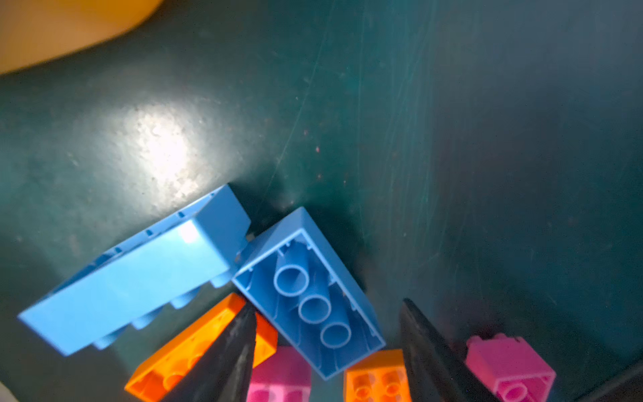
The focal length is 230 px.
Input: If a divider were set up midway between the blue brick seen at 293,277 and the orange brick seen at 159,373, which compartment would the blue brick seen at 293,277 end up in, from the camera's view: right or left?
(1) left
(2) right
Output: 2
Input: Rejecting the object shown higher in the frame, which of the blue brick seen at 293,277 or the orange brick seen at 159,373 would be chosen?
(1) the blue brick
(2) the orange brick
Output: 2
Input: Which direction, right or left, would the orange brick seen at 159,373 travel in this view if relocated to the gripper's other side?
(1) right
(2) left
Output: 1
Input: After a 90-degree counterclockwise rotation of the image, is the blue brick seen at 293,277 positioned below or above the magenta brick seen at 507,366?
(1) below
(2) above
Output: 1
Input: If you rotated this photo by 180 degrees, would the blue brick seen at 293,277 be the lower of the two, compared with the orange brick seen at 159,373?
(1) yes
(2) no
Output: 1
